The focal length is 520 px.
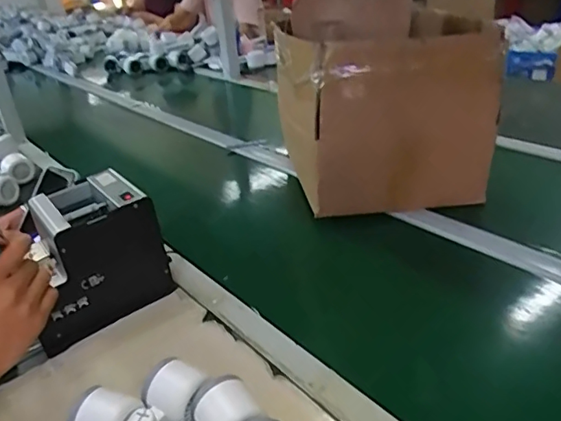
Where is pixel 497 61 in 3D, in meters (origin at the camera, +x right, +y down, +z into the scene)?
(0.293, -0.202, 0.719)

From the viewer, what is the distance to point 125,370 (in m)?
0.59

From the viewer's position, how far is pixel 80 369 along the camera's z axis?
596mm

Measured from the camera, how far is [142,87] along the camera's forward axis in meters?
1.75

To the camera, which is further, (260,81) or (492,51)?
(260,81)

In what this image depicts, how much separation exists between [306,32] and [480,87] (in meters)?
0.28

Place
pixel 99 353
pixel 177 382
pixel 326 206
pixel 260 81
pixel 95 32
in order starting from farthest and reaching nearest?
pixel 95 32, pixel 260 81, pixel 326 206, pixel 99 353, pixel 177 382

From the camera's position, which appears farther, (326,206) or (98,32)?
(98,32)

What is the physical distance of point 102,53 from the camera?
6.845ft

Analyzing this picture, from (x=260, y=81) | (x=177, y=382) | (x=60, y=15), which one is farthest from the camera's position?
(x=60, y=15)

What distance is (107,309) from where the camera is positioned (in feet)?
2.16

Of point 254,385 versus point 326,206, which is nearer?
point 254,385

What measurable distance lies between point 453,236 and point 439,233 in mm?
21

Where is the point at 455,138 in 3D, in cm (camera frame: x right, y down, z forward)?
(25.6, -10.5, 77.5)

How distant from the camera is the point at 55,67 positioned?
6.316 ft

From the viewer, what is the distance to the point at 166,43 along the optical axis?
1719 millimetres

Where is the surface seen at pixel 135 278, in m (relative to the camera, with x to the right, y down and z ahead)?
(-0.190, 0.089, 0.666)

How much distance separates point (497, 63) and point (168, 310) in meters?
0.55

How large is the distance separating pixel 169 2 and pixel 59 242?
2102mm

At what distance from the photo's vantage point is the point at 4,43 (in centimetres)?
219.3

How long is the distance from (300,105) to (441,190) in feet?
0.84

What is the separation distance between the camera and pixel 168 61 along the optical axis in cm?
172.8

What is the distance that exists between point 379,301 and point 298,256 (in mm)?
153
